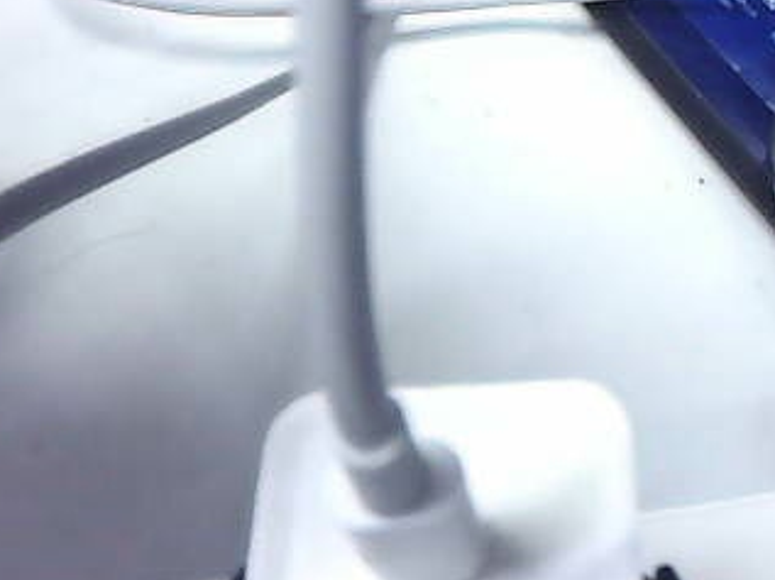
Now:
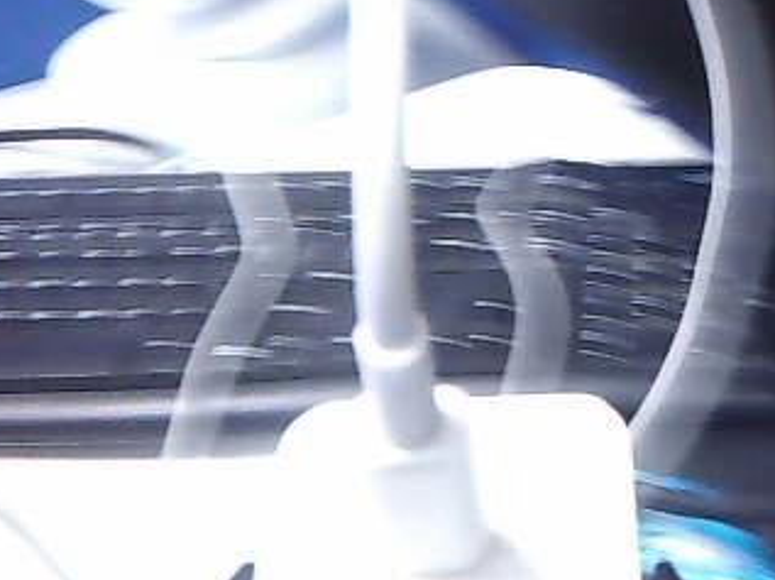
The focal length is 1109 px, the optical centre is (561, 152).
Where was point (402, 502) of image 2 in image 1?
moved
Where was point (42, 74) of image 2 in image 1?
out of view
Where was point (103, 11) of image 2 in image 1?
out of view
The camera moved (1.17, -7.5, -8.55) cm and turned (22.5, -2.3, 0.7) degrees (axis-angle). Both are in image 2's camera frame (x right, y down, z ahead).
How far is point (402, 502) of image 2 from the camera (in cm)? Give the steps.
In image 1: it moved, so can't triangulate
Depth ≈ 8.9 cm
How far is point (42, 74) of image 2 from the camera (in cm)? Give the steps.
In image 1: out of view, so can't triangulate
Depth ≈ 70.1 cm
